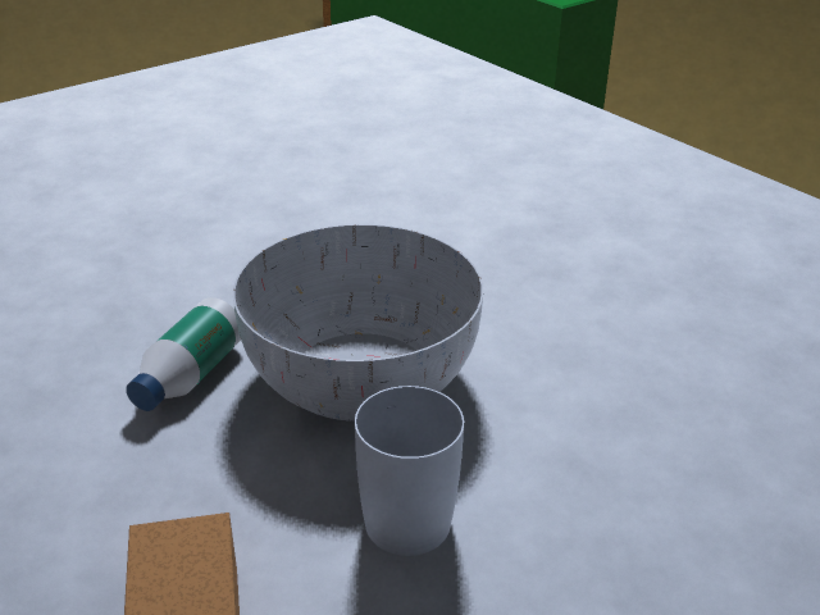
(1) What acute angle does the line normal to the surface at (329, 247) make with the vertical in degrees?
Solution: 86 deg
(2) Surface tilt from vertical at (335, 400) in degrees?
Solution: 16 deg
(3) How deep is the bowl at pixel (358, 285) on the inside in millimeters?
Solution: 95mm
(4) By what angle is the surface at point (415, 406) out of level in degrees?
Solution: 89 deg
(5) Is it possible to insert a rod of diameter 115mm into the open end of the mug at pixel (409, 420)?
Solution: No
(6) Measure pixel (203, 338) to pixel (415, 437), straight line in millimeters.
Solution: 230mm
